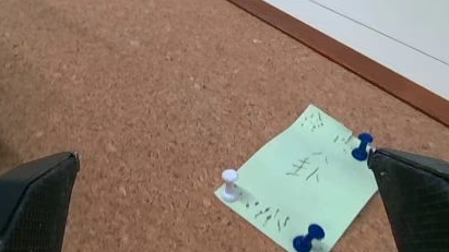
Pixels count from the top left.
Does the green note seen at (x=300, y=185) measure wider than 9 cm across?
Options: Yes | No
No
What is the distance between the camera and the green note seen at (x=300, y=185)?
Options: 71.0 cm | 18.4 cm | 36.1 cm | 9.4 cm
18.4 cm
